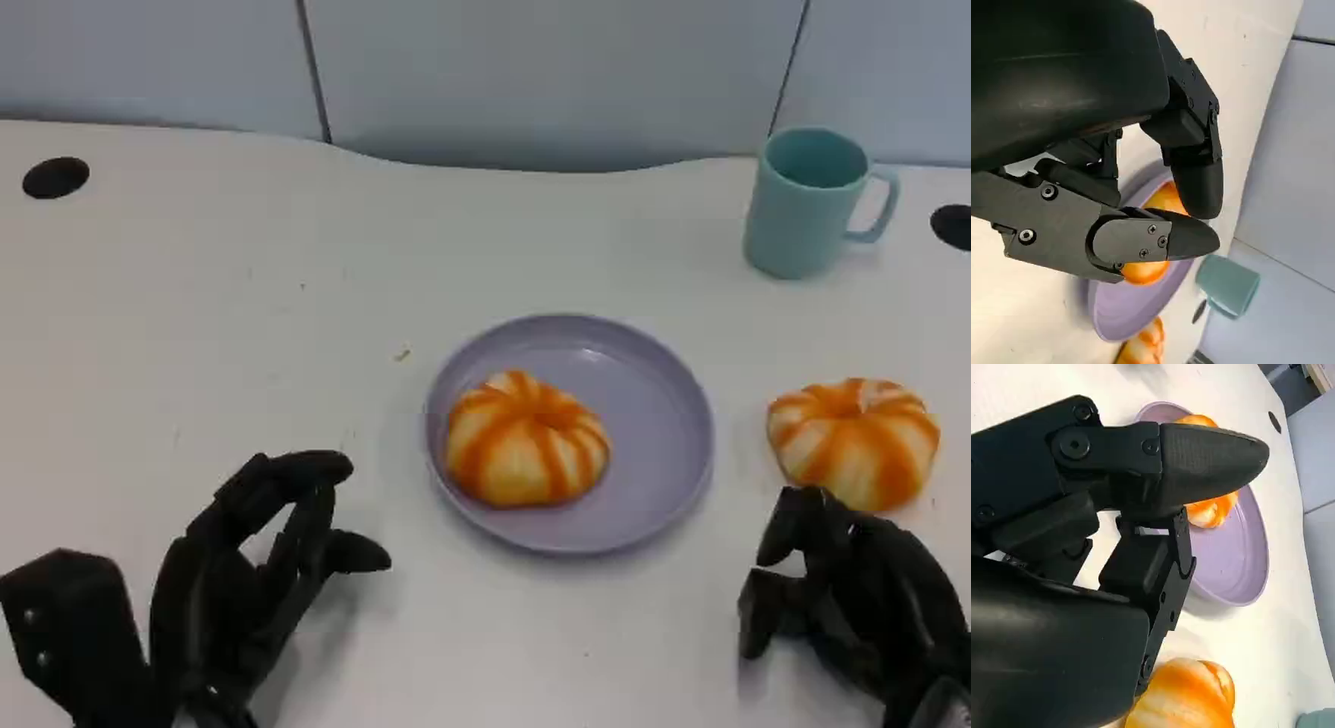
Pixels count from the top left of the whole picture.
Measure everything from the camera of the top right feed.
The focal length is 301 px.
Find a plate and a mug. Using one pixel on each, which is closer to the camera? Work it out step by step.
Plate: pixel (1121, 318), depth ≈ 33.1 cm
Mug: pixel (1230, 285), depth ≈ 49.7 cm
Comparison: 33.1 < 49.7
Answer: plate
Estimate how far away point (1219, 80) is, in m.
0.328
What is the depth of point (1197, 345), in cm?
77.2
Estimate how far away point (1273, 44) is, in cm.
42.9
